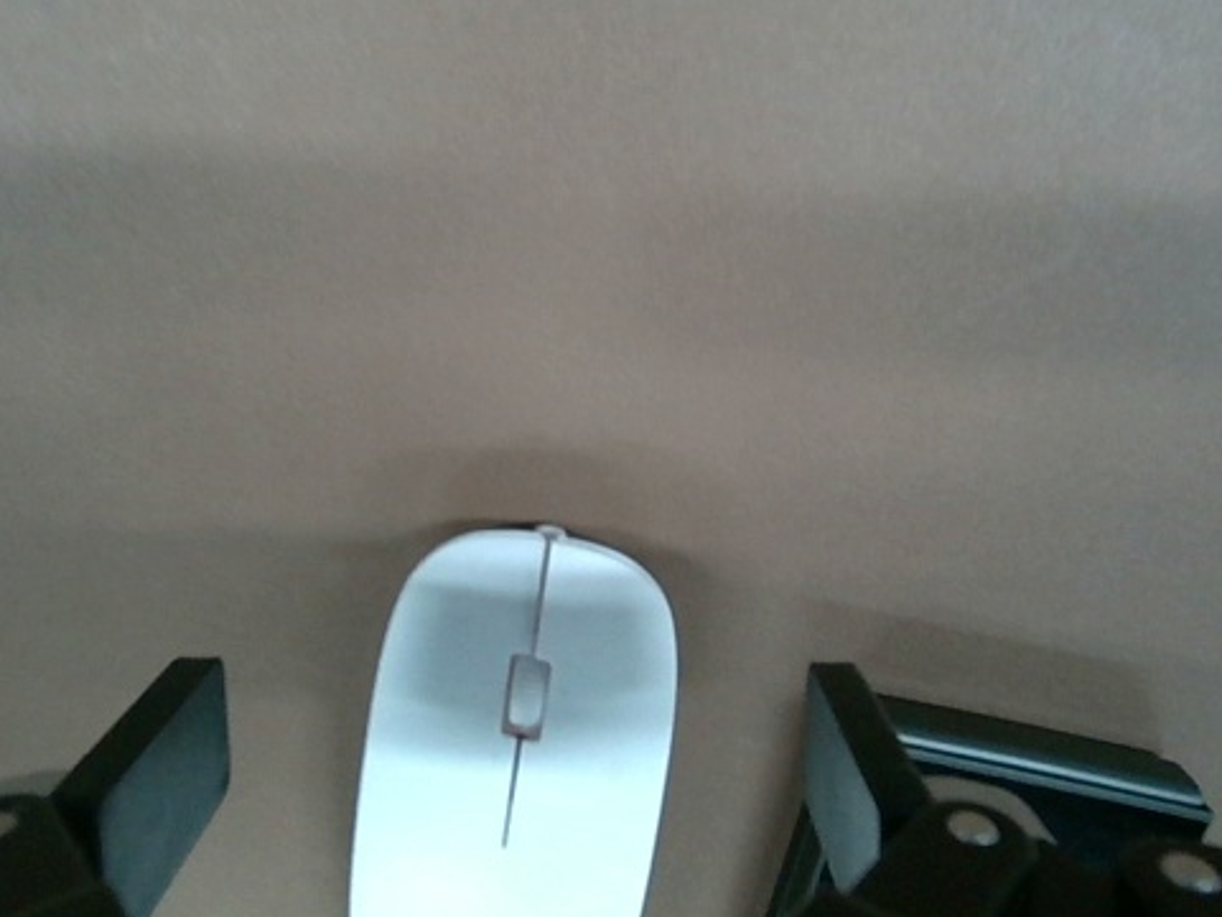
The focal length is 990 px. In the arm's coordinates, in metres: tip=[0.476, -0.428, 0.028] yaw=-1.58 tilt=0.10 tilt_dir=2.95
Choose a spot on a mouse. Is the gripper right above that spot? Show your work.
Mouse: at (515, 757)
Spot straight below the gripper: (522, 677)
Error right in the image ≈ -0.002 m
Error up in the image ≈ -0.014 m
Image right, in the arm's axes = (cos(yaw), sin(yaw)) = (cos(-1.58), sin(-1.58)) = (-0.009, -1.000)
Image up, in the arm's axes = (-sin(yaw), cos(yaw)) = (1.000, -0.009)
Move = error right * image right + error up * image up = -0.002 * (-0.009, -1.000) + (-0.014) * (1.000, -0.009) = (-0.014, 0.002) m
Goal = tip + move = (0.476, -0.428) + (-0.014, 0.002) = (0.462, -0.426) m
Length of the move = sqrt((-0.014)^2 + 0.002^2) = 0.014 m
Lined up (within 0.02 m)? 0.014 < 0.02, so yes
